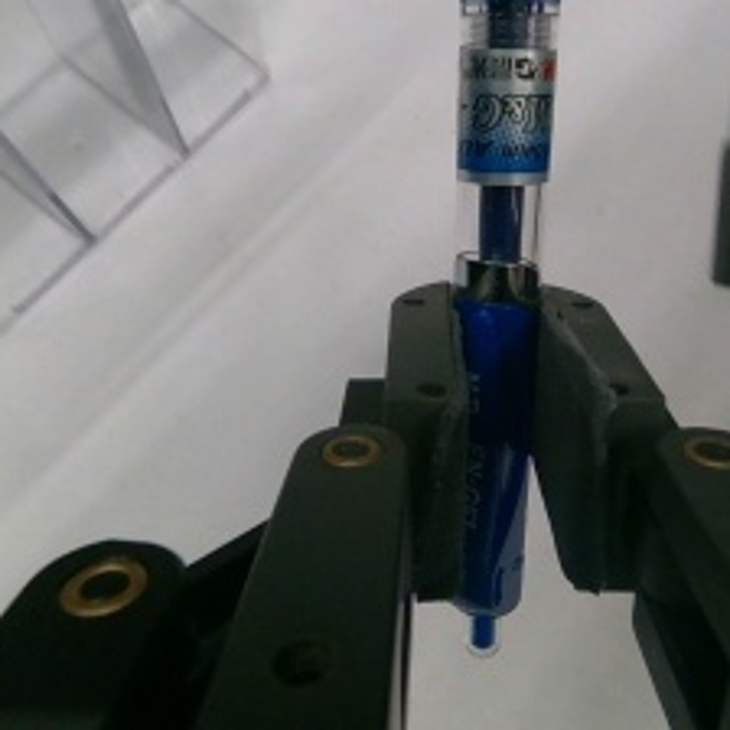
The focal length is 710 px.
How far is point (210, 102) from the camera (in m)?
0.23
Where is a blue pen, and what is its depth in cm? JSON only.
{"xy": [496, 11], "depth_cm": 9.4}
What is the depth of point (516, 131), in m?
0.10
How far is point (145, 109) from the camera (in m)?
0.20
